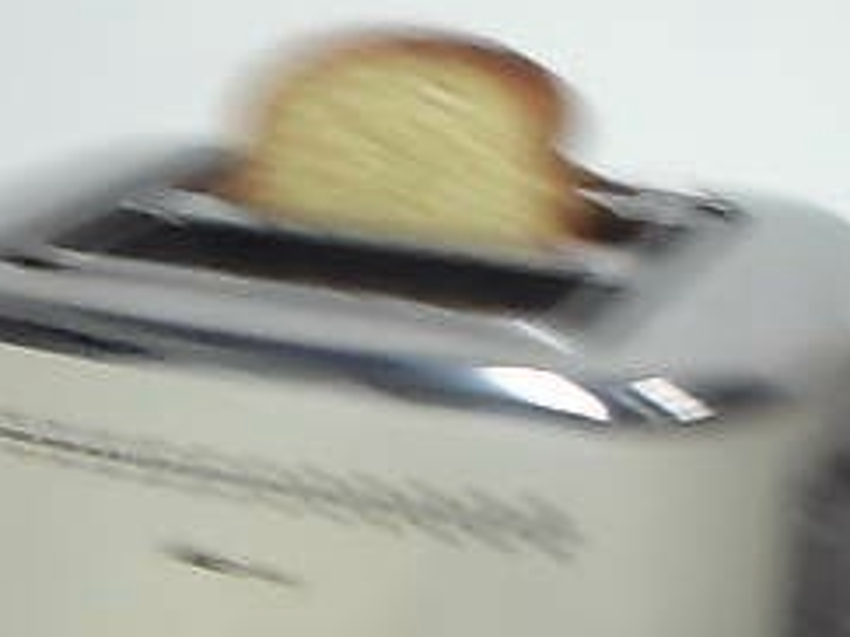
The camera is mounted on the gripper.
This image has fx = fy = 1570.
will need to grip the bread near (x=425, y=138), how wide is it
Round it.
~5 centimetres
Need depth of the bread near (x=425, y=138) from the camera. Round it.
~41 centimetres
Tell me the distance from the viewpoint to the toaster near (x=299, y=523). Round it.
~36 centimetres
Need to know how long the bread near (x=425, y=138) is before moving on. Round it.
~9 centimetres
